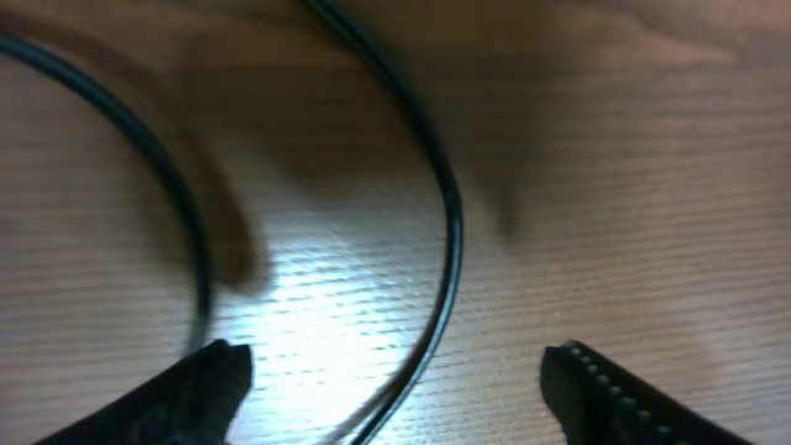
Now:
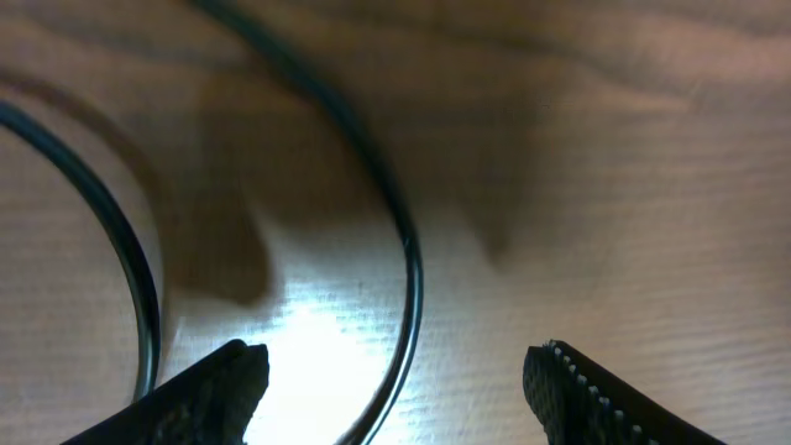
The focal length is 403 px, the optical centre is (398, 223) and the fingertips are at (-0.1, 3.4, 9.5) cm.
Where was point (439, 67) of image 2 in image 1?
[478, 16]
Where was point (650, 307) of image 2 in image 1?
[675, 280]
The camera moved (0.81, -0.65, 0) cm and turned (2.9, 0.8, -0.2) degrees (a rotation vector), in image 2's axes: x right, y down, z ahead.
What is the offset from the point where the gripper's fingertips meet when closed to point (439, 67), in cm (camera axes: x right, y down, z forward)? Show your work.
Same point in image 1: (478, 16)
Lens distortion: small
Corrected for the turn = (478, 16) rotated by (-2.9, -0.8, 0.2) degrees = (471, 42)
Disparity in x = 471 - 439 = 32 px
Pixels from centre = 471 - 398 = 73 px
Depth = (focal length · move right - pixels from centre · move ahead) / disparity = (403 · 0.81 - 73 · 0) / 32 = (326.43 - 0) / 32 = 326.43 / 32 = 10.2 cm
Right of the camera = (x - centre x) · depth / focal length = (439 - 398) · 10.2 / 403 = 1.0 cm
Down from the camera = (y - centre y) · depth / focal length = (67 - 223) · 10.2 / 403 = -3.9 cm
Offset = (right, down, depth) - fingertips = (1.0, -3.9, 10.2) - (-0.1, 3.4, 9.5) = (1.1, -7.3, 0.7) cm
If I closed now, would that point be between the fingertips? no
